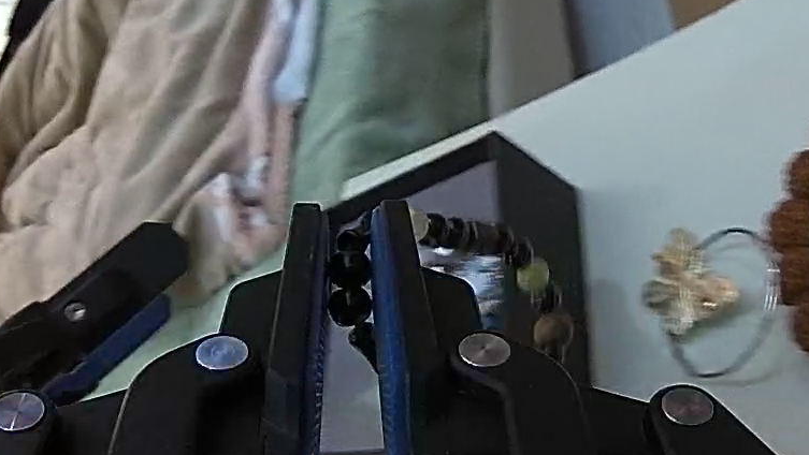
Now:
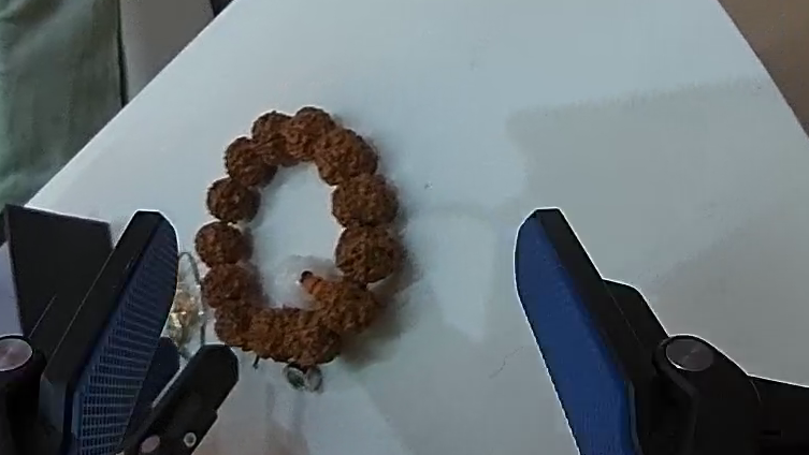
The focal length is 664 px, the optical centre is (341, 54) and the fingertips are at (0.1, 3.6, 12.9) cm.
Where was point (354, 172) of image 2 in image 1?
out of view
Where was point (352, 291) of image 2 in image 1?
out of view
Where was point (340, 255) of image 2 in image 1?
out of view
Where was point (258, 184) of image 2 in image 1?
out of view
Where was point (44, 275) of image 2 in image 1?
[526, 217]
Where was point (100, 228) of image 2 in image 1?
[571, 191]
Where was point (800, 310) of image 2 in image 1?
out of view
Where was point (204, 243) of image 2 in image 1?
[787, 219]
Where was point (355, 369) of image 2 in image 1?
out of view
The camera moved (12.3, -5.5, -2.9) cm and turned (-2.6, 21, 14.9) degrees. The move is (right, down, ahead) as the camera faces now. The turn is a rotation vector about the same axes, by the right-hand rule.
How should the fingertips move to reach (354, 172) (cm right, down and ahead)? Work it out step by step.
Same point in image 1: out of view, so can't triangulate
Estimated depth ≈ 20.0 cm
Right of the camera = (x − centre x) × depth ÷ focal length = (354 − 341) × 20.0 ÷ 664 = 0.4 cm
Down from the camera = (y − centre y) × depth ÷ focal length = (172 − 54) × 20.0 ÷ 664 = 3.6 cm
From the fingertips = (right, down, depth) − fingertips = (0.4, 3.6, 20.0) − (0.1, 3.6, 12.9) = (0.3, 0.0, 7.1) cm
Between the fingers? no
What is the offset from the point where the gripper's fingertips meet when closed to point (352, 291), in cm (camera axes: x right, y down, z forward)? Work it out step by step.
Same point in image 1: out of view, so can't triangulate
Estimated depth ≈ 18.4 cm
Right of the camera ≈ 0.3 cm
Down from the camera ≈ 6.9 cm
From the fingertips = (right, down, depth) − fingertips = (0.3, 6.9, 18.4) − (0.1, 3.6, 12.9) = (0.2, 3.3, 5.5) cm
Between the fingers? no
